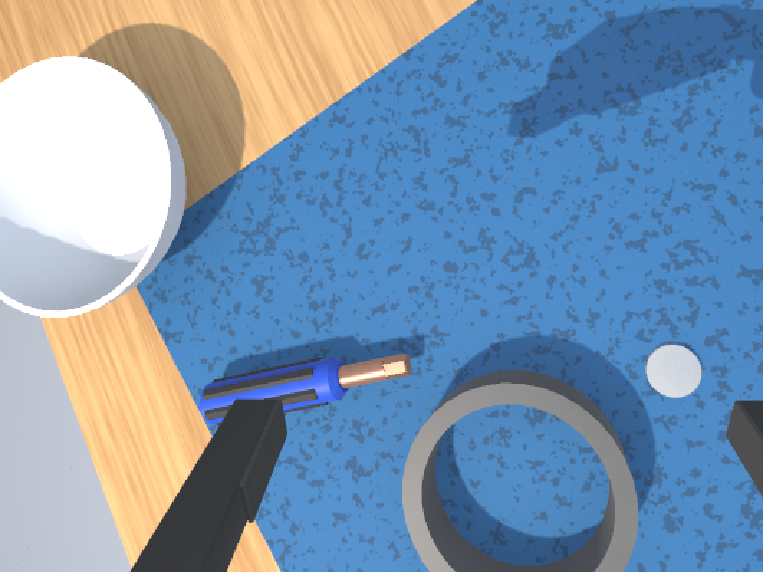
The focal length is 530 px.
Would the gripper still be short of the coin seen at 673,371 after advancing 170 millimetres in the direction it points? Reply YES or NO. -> NO
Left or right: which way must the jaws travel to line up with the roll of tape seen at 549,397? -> right
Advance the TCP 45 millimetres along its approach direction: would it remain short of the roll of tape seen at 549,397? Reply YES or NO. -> YES
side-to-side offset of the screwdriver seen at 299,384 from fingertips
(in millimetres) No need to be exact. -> left by 80
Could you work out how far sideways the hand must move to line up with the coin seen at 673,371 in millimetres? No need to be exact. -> right by 79
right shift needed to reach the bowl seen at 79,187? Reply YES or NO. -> NO
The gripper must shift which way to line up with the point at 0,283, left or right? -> left
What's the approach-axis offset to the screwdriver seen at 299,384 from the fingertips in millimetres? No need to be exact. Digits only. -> 94
